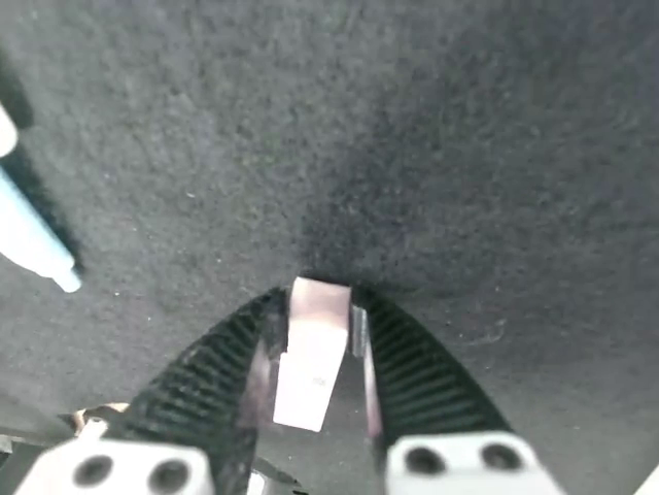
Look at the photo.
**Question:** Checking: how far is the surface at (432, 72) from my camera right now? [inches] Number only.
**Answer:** 3.1

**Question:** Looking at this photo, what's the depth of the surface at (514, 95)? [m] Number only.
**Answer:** 0.079

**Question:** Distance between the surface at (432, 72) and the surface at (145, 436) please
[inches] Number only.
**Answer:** 3.2

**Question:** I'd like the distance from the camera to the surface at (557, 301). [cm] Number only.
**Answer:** 10.9

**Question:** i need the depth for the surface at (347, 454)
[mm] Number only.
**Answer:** 199

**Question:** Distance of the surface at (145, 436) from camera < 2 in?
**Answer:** nope

